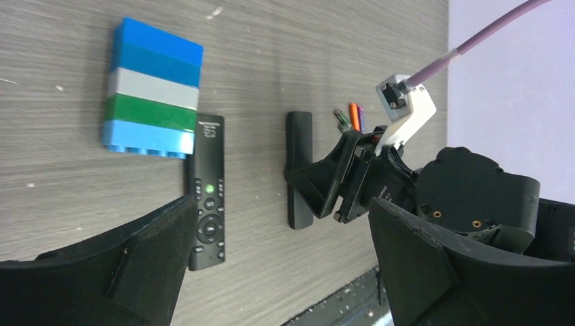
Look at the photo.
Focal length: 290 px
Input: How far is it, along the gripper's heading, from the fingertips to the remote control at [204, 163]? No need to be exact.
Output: 101 mm.
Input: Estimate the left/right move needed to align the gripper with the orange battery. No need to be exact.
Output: Right: 109 mm.
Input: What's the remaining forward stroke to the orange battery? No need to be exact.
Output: 273 mm.
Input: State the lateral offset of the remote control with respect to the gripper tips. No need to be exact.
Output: Left: 77 mm.
